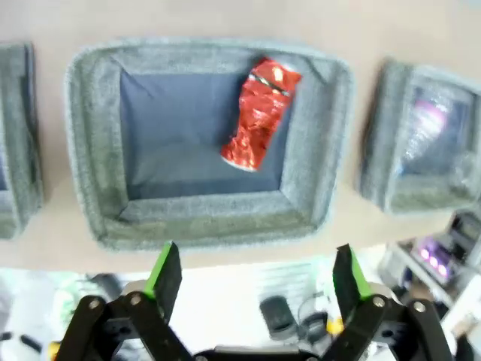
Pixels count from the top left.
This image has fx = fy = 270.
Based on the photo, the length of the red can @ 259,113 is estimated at one hundred seventeen millimetres.
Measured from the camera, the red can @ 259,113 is two hundred eighty-two millimetres away.
